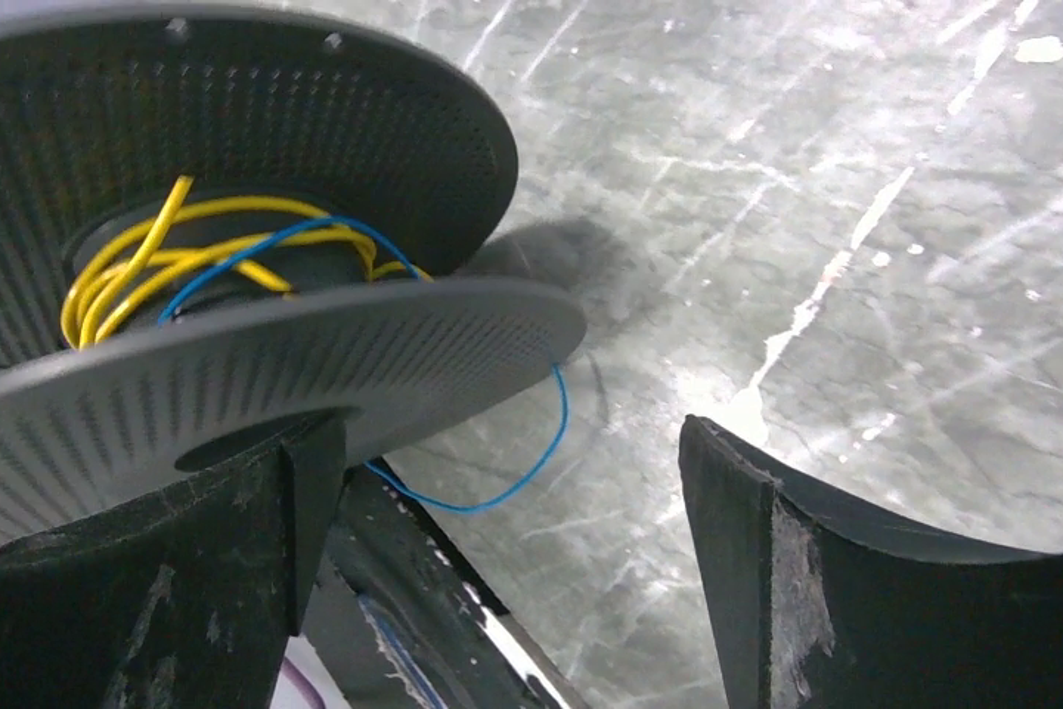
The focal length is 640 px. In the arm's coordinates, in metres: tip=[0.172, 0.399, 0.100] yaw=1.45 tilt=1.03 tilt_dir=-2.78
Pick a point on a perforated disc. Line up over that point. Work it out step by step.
Perforated disc: at (74, 102)
Spot straight below the gripper: (681, 403)
Gap right in the image ~ -0.044 m
Gap up in the image ~ 0.065 m
Image right, in the arm's axes = (cos(yaw), sin(yaw)) = (cos(1.45), sin(1.45)) = (0.121, 0.993)
Image up, in the arm's axes = (-sin(yaw), cos(yaw)) = (-0.993, 0.121)
Move = gap right * image right + gap up * image up = -0.044 * (0.121, 0.993) + 0.065 * (-0.993, 0.121) = (-0.070, -0.036) m
Target = tip + move = (0.172, 0.399) + (-0.070, -0.036) = (0.102, 0.363) m
Distance to move = sqrt((-0.070)**2 + (-0.036)**2) = 0.079 m
Lined up before the move (within 0.02 m)? 0.079 >= 0.02, so no
